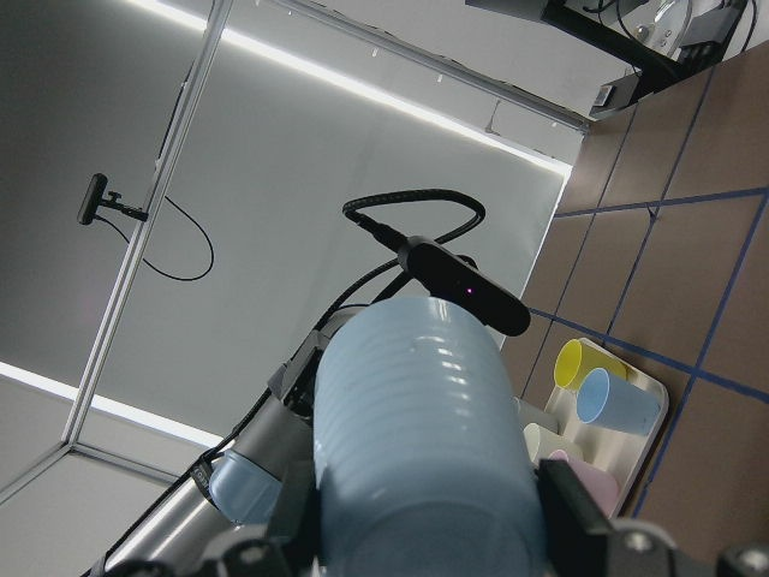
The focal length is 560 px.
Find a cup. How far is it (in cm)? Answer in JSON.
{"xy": [609, 403], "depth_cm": 70.2}
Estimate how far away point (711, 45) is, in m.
1.046
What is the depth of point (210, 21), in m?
1.307
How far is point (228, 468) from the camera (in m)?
0.423
